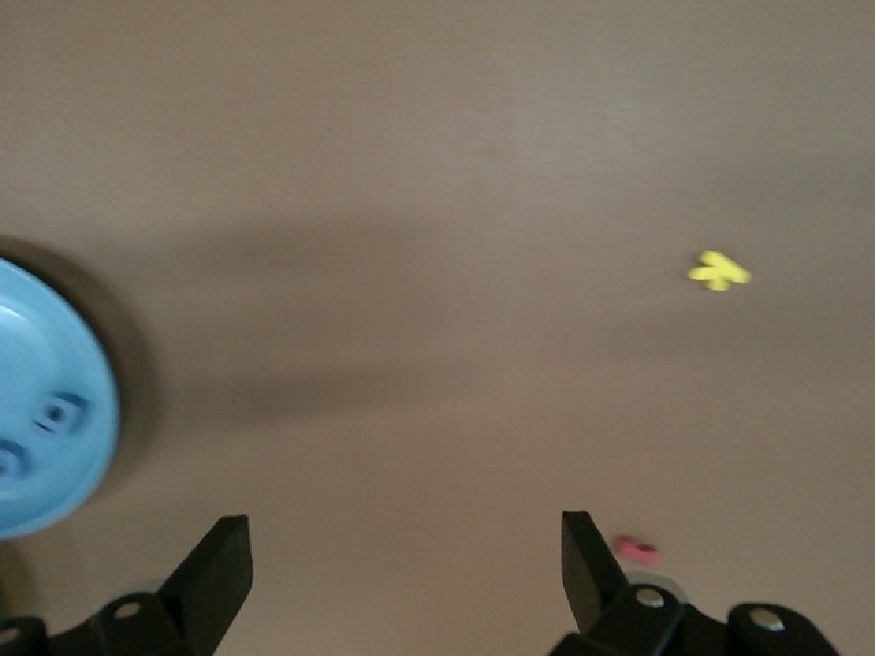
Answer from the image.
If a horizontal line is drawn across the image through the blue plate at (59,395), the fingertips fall below it.
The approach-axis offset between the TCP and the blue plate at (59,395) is 19 centimeters.
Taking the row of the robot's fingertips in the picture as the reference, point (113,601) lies below it.
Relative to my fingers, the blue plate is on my left.
